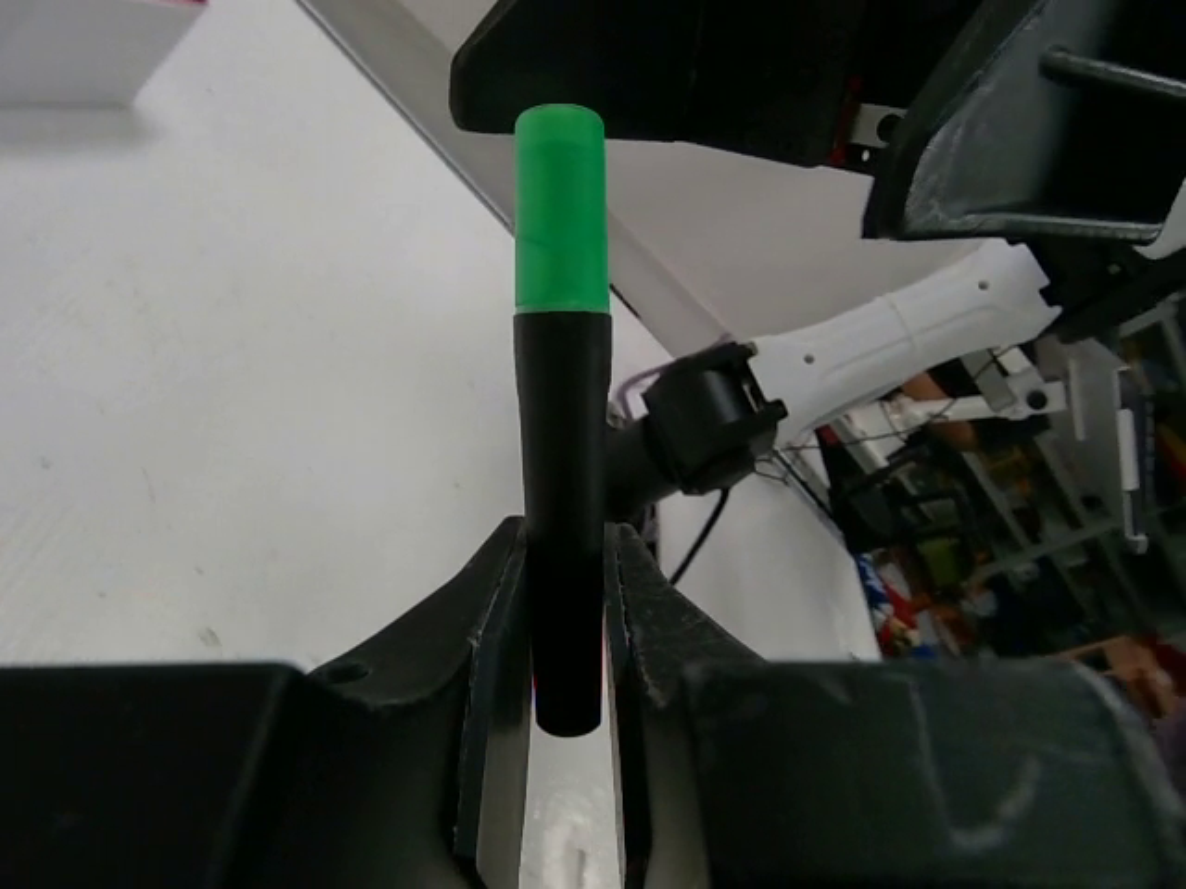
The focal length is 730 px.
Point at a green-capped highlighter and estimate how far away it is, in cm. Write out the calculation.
Pixel: (562, 241)
Edges: (562, 106), (562, 736)
Span in pixels = 736 - 106 = 630 px
Actual span: about 10.2 cm
Distance = focal length * actual span / span in pixels = 730 * 10.2 / 630 = 11.8 cm
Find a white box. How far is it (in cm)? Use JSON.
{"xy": [67, 50], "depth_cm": 30.0}
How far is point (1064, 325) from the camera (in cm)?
45.2
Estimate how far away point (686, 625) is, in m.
0.089
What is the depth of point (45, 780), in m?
0.031
